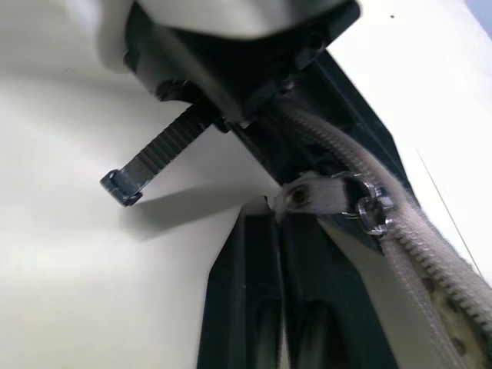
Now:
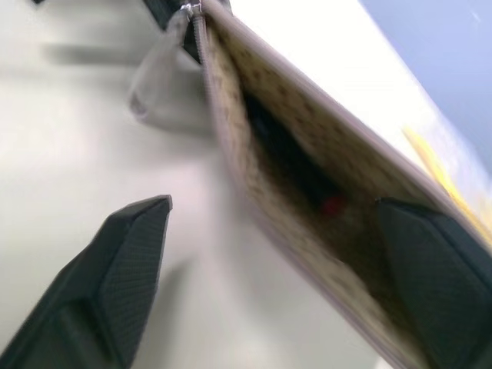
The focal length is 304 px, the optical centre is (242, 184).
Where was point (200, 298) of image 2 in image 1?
out of view
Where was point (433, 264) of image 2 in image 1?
on the gripper
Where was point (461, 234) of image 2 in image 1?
on the gripper
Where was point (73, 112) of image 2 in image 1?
[142, 343]
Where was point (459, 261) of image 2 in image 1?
on the gripper
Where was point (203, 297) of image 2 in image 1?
out of view
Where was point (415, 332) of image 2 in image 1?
on the gripper
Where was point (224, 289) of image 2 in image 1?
out of view
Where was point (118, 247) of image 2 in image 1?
on the gripper
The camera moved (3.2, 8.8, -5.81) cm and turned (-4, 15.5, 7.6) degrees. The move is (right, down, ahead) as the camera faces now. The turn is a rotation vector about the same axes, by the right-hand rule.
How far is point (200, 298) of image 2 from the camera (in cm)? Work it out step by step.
Match in image 1: out of view, so can't triangulate
Estimated depth ≈ 13.5 cm
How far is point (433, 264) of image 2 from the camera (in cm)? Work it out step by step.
Match in image 1: it moves with the camera, so can't triangulate
Estimated depth ≈ 7.0 cm
